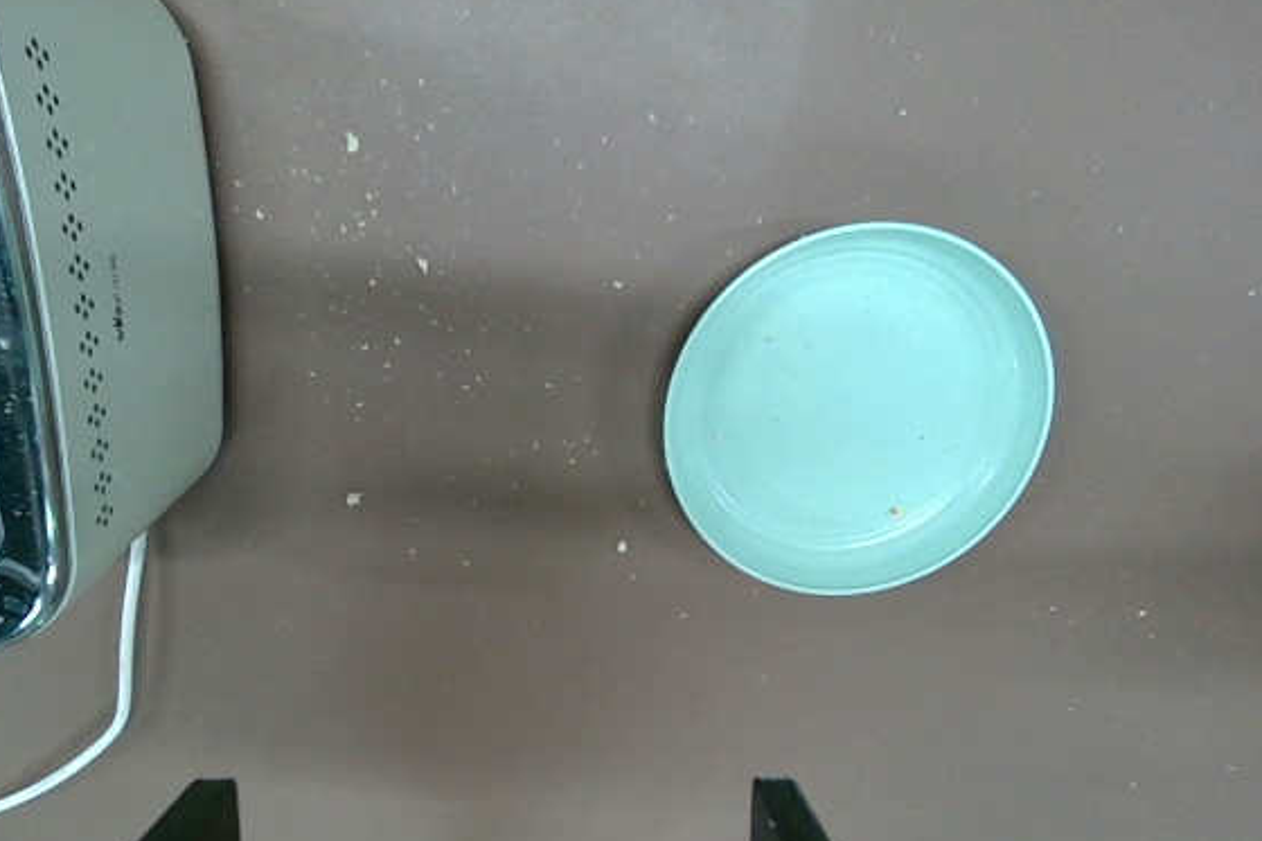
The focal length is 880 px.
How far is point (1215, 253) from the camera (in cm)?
43.9
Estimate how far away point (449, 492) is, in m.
0.484
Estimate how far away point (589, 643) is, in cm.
52.0
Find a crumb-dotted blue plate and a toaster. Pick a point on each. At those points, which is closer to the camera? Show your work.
Crumb-dotted blue plate: pixel (864, 391), depth ≈ 46.1 cm
Toaster: pixel (21, 271), depth ≈ 26.5 cm
Comparison: 26.5 < 46.1
Closer to the camera: toaster
